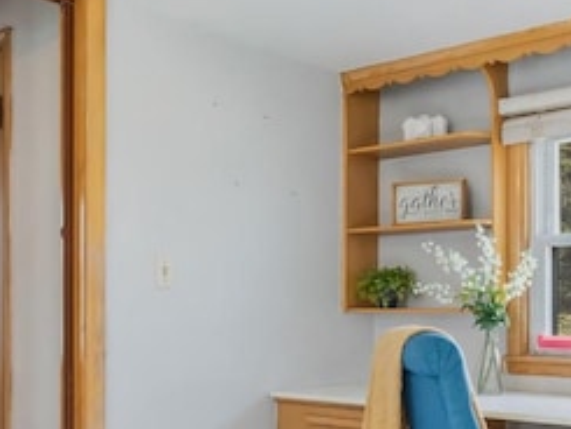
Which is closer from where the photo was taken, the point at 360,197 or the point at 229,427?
the point at 229,427

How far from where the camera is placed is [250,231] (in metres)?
3.07

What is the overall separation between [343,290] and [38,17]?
1432mm

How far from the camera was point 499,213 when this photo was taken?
297 centimetres

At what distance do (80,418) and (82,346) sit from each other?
217mm

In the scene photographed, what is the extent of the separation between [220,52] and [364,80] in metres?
0.61

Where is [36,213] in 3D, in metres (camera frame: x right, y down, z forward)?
(-0.81, 0.01, 2.98)

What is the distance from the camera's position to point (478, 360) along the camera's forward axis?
3.07 meters

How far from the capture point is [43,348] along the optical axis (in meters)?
2.89

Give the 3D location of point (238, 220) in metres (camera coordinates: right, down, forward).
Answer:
(-0.15, 0.03, 3.04)

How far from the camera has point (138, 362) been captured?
107 inches

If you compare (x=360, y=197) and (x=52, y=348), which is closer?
(x=52, y=348)

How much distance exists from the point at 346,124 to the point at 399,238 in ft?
1.67

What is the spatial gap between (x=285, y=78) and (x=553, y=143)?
1.04 meters

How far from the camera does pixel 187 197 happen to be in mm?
2890

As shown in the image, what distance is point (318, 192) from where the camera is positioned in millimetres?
3330

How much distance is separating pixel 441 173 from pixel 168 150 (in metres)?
1.08

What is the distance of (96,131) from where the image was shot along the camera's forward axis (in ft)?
8.80

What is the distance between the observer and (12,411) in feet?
9.91

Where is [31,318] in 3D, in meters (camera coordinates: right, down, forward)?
(-0.84, 0.36, 2.96)
